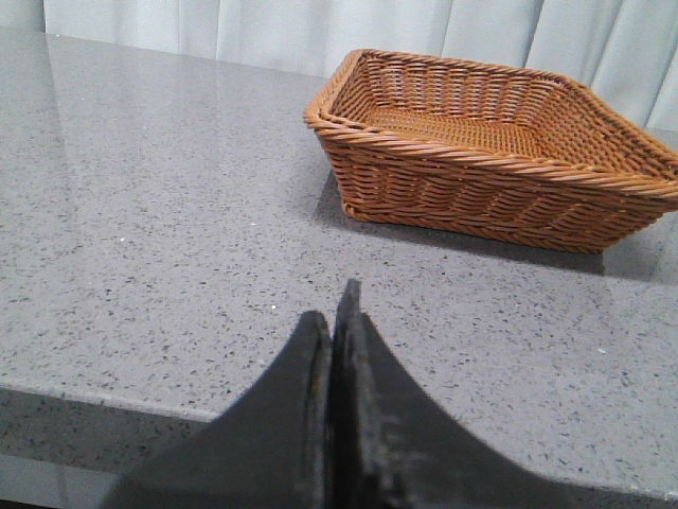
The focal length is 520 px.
- camera to the spot at pixel (413, 45) distance pls
(1) 0.727 m (2) 1.188 m
- 1
- is the spot at pixel (38, 249) more distant from the lens than the spot at pixel (190, 156)
(1) Yes (2) No
- 2
- Order the spot at pixel (255, 414) and the spot at pixel (528, 190) by distance to the camera: which is closest?
(1) the spot at pixel (528, 190) (2) the spot at pixel (255, 414)
- 2
- Please estimate how far the spot at pixel (190, 156) lies from the spot at pixel (559, 170).
(1) 0.269 m (2) 0.165 m (3) 0.101 m (4) 0.062 m
- 1
